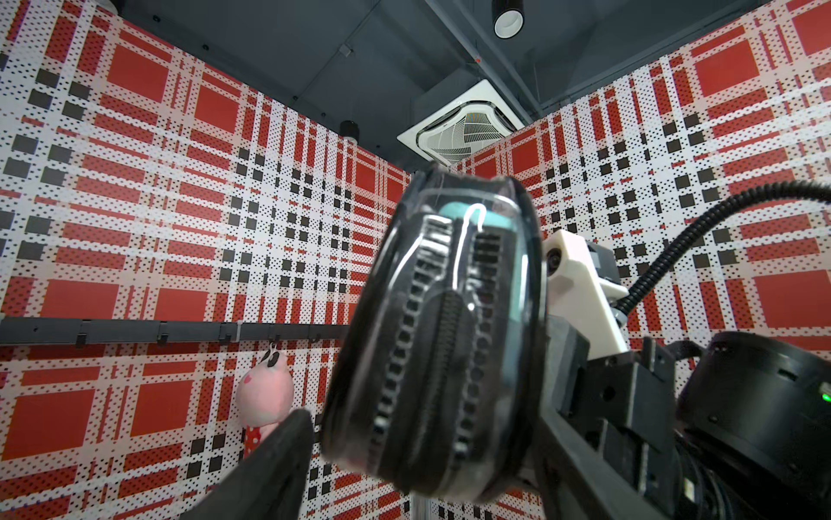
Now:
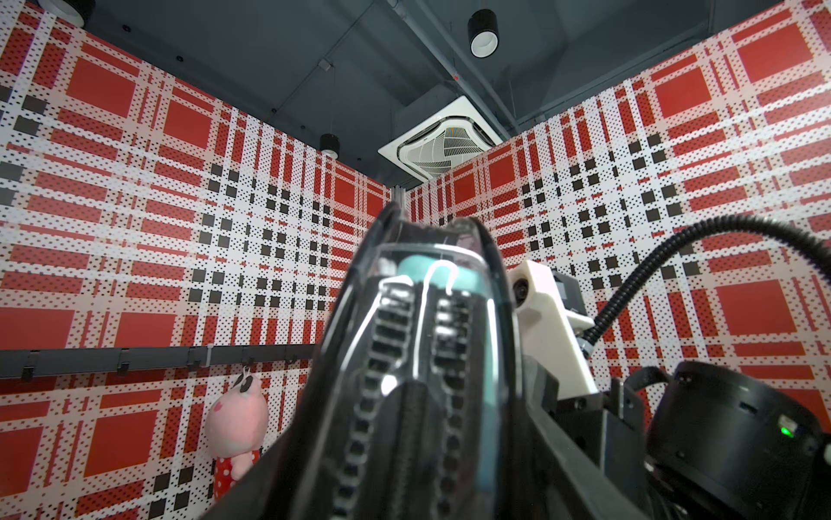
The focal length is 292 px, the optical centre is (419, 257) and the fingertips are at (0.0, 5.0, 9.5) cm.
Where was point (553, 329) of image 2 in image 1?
[586, 295]
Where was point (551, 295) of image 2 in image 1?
[584, 263]
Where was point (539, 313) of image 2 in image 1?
[572, 280]
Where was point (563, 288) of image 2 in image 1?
[597, 257]
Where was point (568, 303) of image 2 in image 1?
[602, 272]
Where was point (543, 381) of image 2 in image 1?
[574, 340]
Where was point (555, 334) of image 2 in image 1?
[588, 299]
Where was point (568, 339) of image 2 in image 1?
[600, 305]
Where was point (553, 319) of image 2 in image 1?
[586, 286]
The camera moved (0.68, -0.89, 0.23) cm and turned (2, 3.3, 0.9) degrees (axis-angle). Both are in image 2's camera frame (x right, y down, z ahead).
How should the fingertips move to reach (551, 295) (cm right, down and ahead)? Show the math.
Same point in image 1: (584, 263)
Lens distortion: small, but non-square pixels can throw off triangulation
Depth ≈ 17.7 cm
Right of the camera = (x - centre x) × depth / focal length = (551 - 419) × 17.7 / 292 = 8.0 cm
Down from the camera = (y - centre y) × depth / focal length = (295 - 257) × 17.7 / 292 = 2.3 cm
From the fingertips = (right, down, depth) - fingertips = (8.0, 2.3, 17.7) - (0.0, 5.0, 9.5) = (8.0, -2.7, 8.2) cm
Between the fingers? no
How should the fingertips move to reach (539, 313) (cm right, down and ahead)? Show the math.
Same point in image 1: (572, 280)
Lens distortion: small, but non-square pixels can throw off triangulation
Depth ≈ 17.9 cm
Right of the camera ≈ 7.4 cm
Down from the camera ≈ 3.2 cm
From the fingertips = (right, down, depth) - fingertips = (7.4, 3.2, 17.9) - (0.0, 5.0, 9.5) = (7.4, -1.8, 8.4) cm
Between the fingers? no
